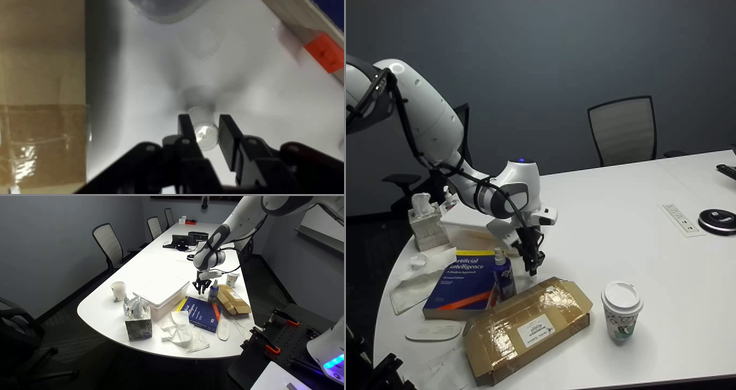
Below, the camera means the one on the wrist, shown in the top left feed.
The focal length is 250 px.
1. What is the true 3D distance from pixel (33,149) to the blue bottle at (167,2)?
Roughly 0.126 m in a straight line.
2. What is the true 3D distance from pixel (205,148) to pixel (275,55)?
Roughly 0.084 m in a straight line.
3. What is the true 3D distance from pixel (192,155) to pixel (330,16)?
Roughly 0.111 m in a straight line.
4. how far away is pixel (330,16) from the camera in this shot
About 0.143 m from the camera.
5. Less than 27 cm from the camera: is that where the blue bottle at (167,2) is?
Yes.
